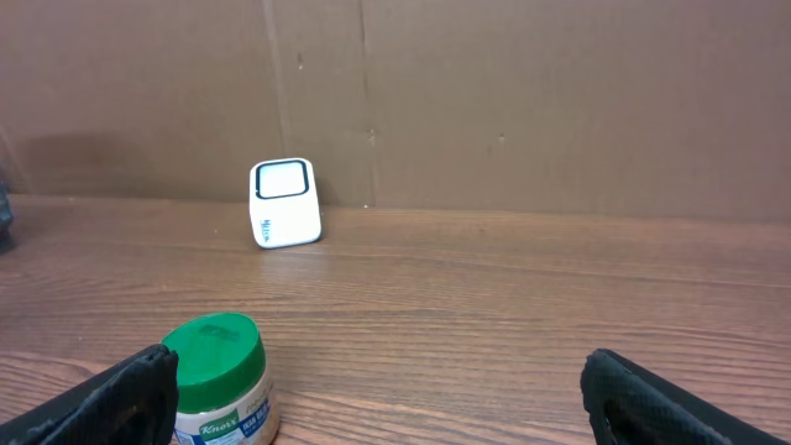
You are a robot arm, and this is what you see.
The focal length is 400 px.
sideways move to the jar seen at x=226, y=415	Left: 4.0in.
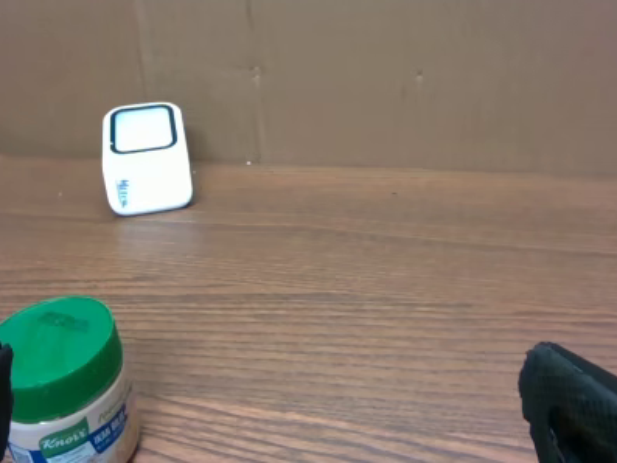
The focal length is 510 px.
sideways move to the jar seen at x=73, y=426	Left: 4.0in.
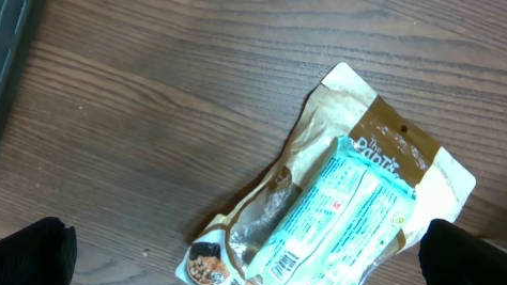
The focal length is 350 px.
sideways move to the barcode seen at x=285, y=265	Right: 1.5in.
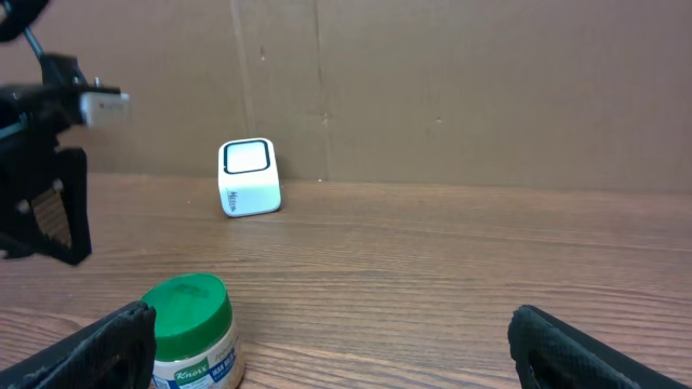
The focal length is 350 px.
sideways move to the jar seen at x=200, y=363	Left: 3.9in.
